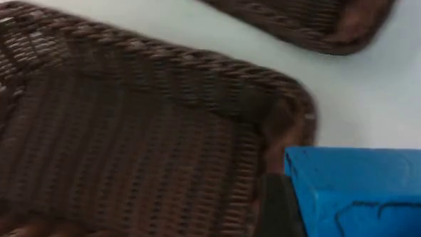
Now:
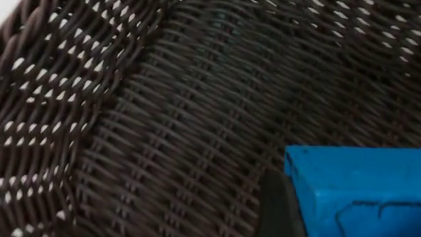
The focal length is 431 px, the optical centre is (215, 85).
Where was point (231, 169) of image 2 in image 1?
[71, 155]
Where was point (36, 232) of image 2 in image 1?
out of view
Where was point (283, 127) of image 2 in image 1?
[97, 126]
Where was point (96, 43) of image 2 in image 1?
out of view
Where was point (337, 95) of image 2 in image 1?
[123, 103]
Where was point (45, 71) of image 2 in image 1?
out of view
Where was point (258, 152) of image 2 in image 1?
[85, 143]
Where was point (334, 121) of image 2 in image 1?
[123, 117]
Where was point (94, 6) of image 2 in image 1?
out of view
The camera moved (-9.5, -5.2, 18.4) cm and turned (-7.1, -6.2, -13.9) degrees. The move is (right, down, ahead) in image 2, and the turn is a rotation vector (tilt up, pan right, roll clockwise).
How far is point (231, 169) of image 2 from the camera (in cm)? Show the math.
In image 1: (71, 155)
Lens distortion: small
With the camera's turn undone = (71, 155) rotated by (7.1, 6.2, 13.9) degrees = (116, 71)
Shift in x = 116 − 231 = -115 px
Pixels from centre = 116 − 215 = -99 px
Depth = (focal length × move right − pixels from centre × move ahead) / shift = (431 × (-9.5) − (-99) × 18.4) / (-115) = (-4094.5 − (-1821.6)) / (-115) = -2272.9 / (-115) = 19.8 cm
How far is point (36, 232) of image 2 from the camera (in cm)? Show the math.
In image 1: out of view, so can't triangulate
Depth by eye ≈ 18.1 cm
